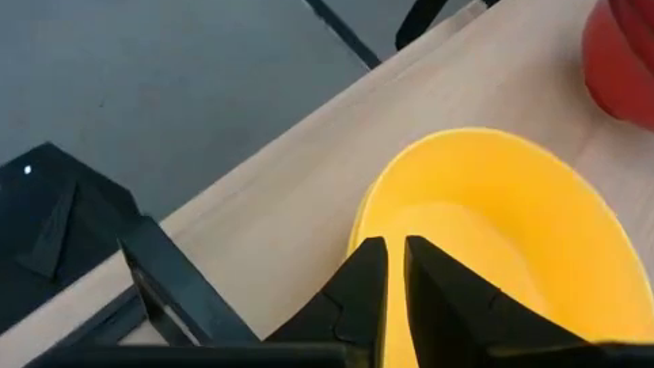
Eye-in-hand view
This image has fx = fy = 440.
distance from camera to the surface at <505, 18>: 29 centimetres
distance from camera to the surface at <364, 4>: 167 centimetres
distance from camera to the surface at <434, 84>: 24 centimetres
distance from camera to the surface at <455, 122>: 23 centimetres
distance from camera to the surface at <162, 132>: 123 centimetres
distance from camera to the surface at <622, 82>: 24 centimetres
